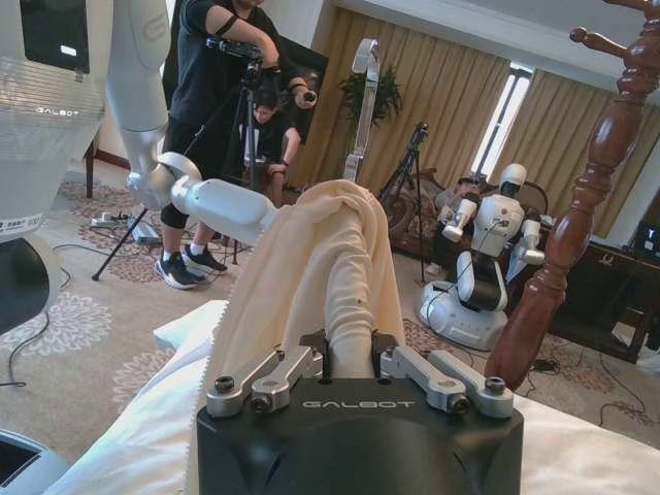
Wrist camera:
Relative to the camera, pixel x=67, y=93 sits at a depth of 38.6 centimeters.
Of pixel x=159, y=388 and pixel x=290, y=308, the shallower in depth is pixel x=290, y=308.
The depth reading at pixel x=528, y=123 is 455.0 centimeters.
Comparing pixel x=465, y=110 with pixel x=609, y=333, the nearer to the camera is pixel x=609, y=333.
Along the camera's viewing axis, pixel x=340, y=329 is 18.7 centimeters out.
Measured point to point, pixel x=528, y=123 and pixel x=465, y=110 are 71.0 centimeters apart.
